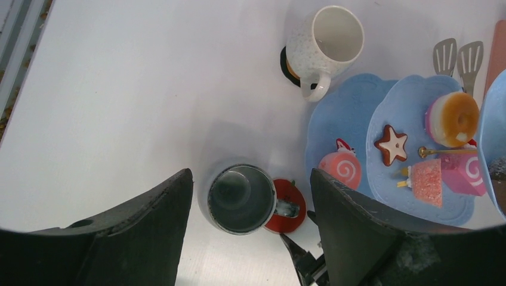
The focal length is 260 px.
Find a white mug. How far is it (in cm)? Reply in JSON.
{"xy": [326, 41], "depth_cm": 38.6}
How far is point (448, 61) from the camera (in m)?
0.483
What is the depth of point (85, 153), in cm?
32.6
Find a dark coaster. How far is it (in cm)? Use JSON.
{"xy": [290, 75], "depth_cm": 40.0}
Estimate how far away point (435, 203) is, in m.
0.288
